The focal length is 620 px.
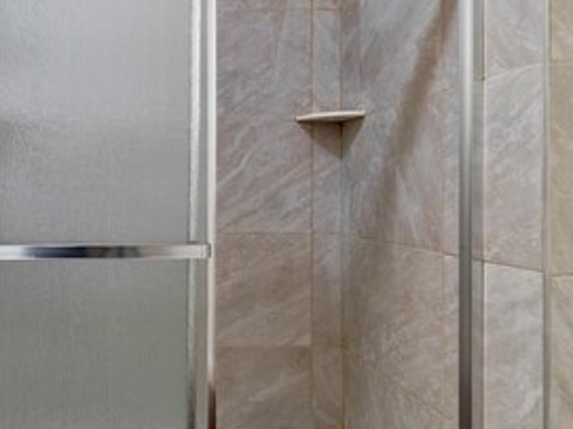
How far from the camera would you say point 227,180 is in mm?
2432

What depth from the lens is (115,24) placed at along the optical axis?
1.34 metres

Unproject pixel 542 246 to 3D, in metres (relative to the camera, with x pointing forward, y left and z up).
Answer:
(1.42, -0.49, -0.06)

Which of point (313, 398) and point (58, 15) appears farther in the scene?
point (313, 398)

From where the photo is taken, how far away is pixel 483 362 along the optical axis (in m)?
1.58

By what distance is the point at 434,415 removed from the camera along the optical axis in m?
1.88

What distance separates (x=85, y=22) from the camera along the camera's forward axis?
4.34 ft

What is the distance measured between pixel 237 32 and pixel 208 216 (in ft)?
4.02

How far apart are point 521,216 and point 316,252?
44.8 inches

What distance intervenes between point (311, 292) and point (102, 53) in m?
1.46

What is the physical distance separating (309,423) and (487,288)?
126 cm

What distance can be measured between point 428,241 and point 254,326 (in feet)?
2.88

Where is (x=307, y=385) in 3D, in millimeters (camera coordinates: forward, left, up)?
(2571, -56, -669)

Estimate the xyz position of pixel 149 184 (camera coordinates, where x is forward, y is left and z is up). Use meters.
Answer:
(1.39, 0.32, 0.07)

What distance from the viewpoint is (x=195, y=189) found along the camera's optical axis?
1413 mm

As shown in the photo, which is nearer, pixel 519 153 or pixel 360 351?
pixel 519 153

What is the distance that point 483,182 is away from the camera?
156 centimetres

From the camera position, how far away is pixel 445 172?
1.80m

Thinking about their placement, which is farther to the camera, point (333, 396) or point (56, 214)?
point (333, 396)

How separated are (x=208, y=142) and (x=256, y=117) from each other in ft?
3.49

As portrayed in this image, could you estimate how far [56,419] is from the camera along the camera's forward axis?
136cm
